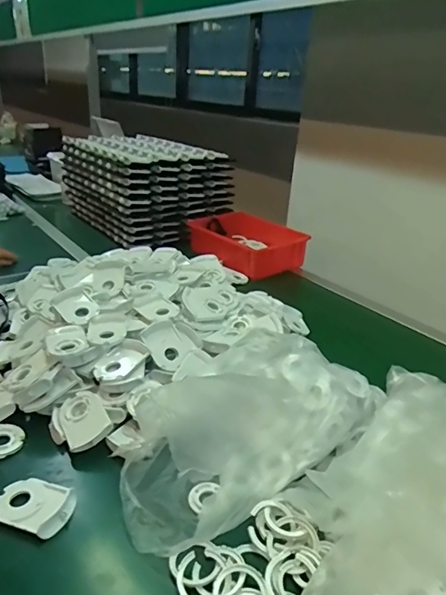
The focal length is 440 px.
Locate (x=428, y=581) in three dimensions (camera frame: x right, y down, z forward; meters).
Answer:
(0.177, 0.244, 0.381)

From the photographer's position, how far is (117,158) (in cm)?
118.7

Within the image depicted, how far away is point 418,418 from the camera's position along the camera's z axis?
0.534 m

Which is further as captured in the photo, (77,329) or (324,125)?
(324,125)

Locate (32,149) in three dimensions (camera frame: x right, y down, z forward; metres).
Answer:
(-1.040, -0.812, 2.428)

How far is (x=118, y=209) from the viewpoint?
122.5 centimetres

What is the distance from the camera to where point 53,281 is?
887mm

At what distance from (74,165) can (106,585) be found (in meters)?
1.289

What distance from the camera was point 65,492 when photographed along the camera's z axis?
491 millimetres

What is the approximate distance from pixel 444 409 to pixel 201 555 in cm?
32.4

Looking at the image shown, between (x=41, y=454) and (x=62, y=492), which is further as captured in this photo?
(x=41, y=454)

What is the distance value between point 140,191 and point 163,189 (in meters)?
0.074

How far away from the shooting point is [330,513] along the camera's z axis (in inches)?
18.48

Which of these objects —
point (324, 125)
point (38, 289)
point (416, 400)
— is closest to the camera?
point (416, 400)

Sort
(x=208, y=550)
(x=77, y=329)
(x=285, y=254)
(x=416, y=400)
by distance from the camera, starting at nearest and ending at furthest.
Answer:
(x=208, y=550), (x=416, y=400), (x=77, y=329), (x=285, y=254)

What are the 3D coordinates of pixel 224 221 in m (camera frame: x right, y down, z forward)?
(0.004, -0.240, 1.394)

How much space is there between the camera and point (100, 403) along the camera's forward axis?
0.592 m

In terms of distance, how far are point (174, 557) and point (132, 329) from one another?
0.355 metres

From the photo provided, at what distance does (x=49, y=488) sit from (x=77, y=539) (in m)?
0.069

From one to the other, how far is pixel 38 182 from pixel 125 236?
3.142 ft

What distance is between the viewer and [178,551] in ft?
1.430

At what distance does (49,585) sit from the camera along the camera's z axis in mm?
416
